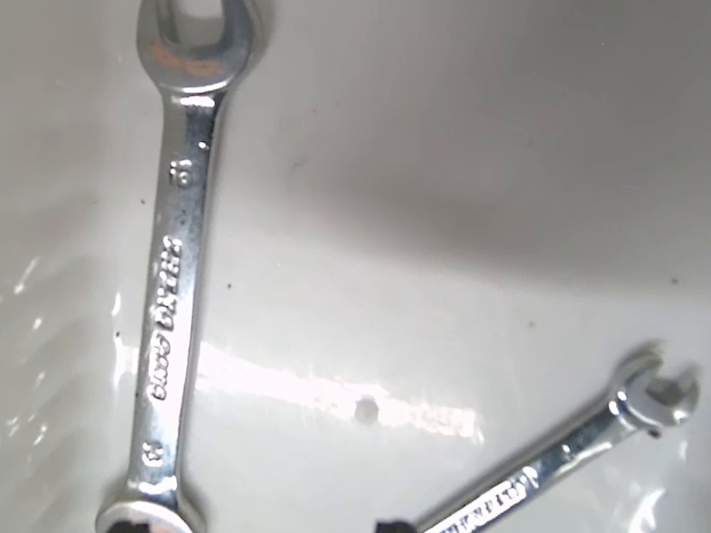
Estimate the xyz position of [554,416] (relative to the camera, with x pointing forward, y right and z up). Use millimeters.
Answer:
(150, 42, -31)

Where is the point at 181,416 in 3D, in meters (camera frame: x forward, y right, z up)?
(0.154, -0.046, -0.036)

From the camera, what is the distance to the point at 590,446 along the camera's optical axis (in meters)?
0.152

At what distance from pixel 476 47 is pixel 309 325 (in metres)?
0.067

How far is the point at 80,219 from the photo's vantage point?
0.136 meters

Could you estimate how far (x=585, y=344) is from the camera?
14.4cm

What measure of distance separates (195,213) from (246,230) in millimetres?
12

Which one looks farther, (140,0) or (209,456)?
(209,456)

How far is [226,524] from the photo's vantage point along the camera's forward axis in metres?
0.166

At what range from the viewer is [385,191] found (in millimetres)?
133

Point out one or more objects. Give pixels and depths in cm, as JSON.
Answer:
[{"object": "small combination wrench", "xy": [495, 497], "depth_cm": 15.7}, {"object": "big open-end wrench", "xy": [179, 282], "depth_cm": 14.1}]

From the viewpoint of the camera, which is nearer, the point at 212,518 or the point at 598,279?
the point at 598,279

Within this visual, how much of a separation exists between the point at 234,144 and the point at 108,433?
3.21 inches

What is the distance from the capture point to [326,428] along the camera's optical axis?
0.154m

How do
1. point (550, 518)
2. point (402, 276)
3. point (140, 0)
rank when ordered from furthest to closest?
1. point (550, 518)
2. point (402, 276)
3. point (140, 0)

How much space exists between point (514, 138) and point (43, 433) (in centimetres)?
13.1

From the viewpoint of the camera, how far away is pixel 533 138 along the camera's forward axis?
0.129 meters

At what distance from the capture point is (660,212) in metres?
0.134
